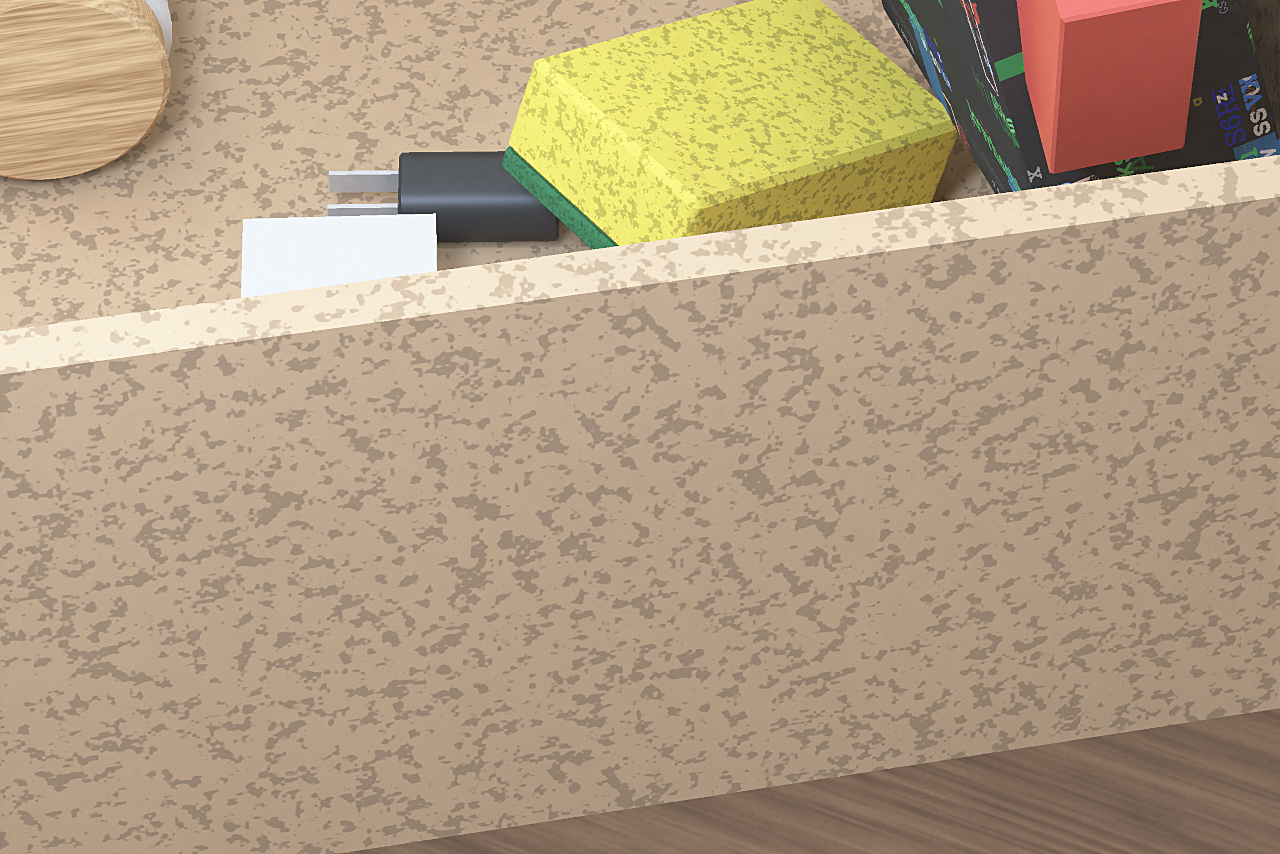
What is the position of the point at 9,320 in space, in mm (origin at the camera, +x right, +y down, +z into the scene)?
(-162, -27, 1202)

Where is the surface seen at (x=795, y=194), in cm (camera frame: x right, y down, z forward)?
(3.9, -5.8, 117.1)

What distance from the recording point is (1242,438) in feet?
3.422

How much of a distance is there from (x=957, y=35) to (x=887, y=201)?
9.0 cm

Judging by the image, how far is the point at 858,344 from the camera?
99.7cm

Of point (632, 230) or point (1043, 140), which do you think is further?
point (632, 230)

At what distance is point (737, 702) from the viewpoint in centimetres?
107.4

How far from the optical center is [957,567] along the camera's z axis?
41.54 inches

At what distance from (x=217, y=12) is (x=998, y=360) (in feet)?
1.153

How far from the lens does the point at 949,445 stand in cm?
102.5

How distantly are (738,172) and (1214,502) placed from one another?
167 mm

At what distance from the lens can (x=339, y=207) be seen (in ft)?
3.978

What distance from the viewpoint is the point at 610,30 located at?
1.280 metres

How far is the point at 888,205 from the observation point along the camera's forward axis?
3.959ft

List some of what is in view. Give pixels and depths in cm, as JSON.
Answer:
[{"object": "sponge", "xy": [725, 127], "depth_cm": 117.2}]

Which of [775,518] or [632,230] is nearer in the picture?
[775,518]

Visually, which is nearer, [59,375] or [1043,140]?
[59,375]

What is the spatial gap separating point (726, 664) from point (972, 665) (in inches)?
2.35
